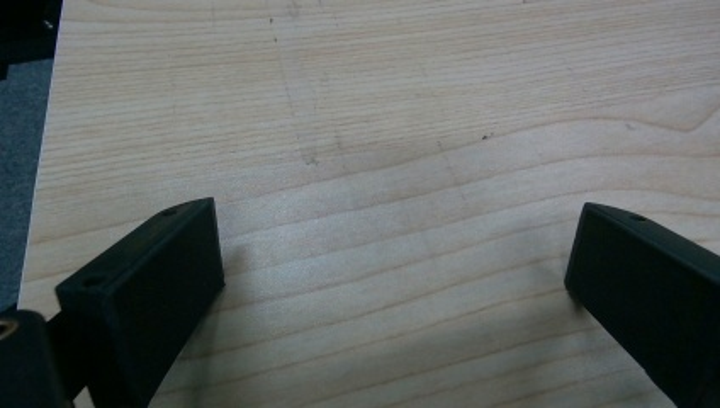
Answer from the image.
- Is the spot at column 669, row 28 less than 3 inches out from the lens?
- No.
- In this image, is the spot at column 525, row 114 over 10 inches away from the camera?
- No.
- Ranking the spot at column 379, row 204 and the spot at column 201, row 289 by distance from the camera, which comes out farther?
- The spot at column 379, row 204.
- Which one is closer up, the spot at column 539, row 111 or the spot at column 257, row 335?
- The spot at column 257, row 335.
- Does the spot at column 355, row 84 fall at a range of less than 8 inches from the camera?
- Yes.
- Can you estimate how far the spot at column 355, row 84 is from the spot at column 525, row 114?
- 2.3 inches.
